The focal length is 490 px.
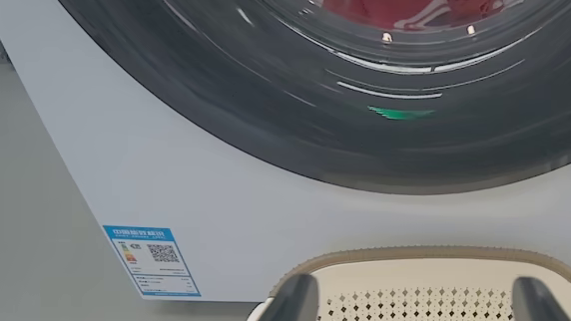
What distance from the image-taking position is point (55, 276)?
0.603 meters

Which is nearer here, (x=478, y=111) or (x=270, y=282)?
(x=478, y=111)

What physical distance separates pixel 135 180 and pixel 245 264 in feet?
0.384

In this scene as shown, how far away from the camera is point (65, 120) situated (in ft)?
1.394

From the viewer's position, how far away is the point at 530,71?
314mm

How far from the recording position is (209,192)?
17.05 inches

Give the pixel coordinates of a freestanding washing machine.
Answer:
(85, 160)

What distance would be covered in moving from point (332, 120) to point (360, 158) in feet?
0.107

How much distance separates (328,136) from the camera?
0.343m

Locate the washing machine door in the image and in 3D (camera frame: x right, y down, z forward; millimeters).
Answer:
(423,131), at (93, -22, 331)

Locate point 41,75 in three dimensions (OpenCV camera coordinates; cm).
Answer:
(-16.5, -5.6, 40.6)

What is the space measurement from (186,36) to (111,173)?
0.163 metres

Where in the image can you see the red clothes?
[403, 0]

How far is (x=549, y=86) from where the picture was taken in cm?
30.5

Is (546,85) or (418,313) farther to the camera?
(418,313)

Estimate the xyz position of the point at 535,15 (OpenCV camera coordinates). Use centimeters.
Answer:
(16.8, -10.2, 31.9)

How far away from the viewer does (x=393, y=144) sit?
337 millimetres

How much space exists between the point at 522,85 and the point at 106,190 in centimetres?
34.5

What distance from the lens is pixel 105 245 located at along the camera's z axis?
2.093 feet
